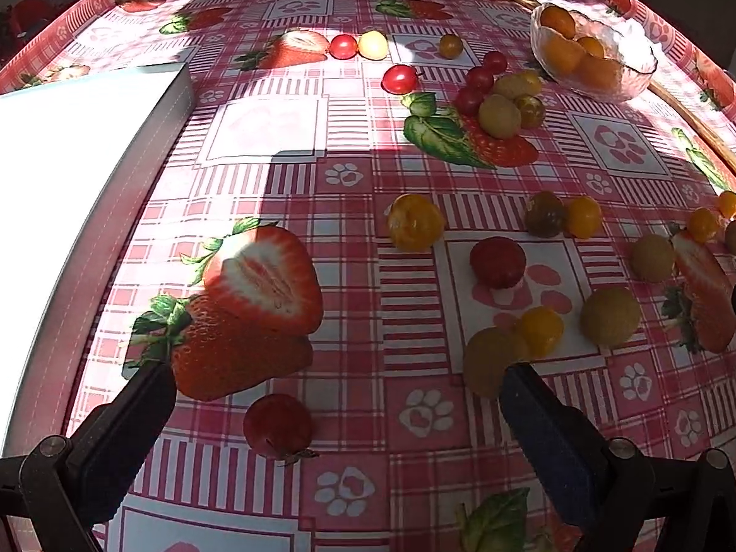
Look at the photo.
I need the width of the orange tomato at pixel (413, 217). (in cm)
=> It's about 2.4 centimetres across.
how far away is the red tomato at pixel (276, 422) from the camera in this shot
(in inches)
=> It's 4.4 inches away.
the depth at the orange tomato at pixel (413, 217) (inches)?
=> 6.1 inches, roughly.
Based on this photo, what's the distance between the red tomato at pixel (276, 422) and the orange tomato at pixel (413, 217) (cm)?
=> That's roughly 9.4 centimetres.
